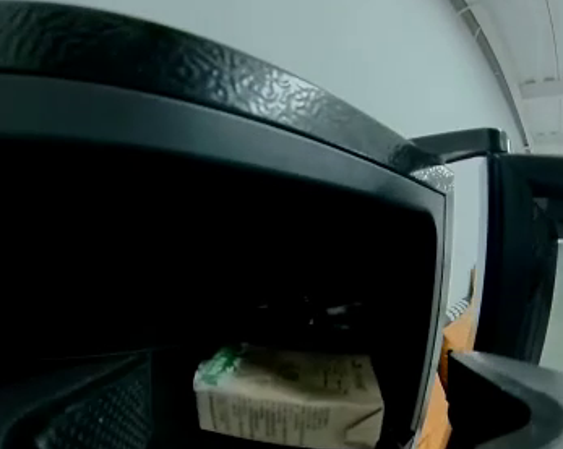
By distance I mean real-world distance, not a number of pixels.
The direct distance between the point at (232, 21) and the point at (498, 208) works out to 552mm.
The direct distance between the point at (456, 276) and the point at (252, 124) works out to 1368mm.
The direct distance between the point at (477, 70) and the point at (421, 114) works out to 1294mm.
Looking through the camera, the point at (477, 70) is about 1346mm away.
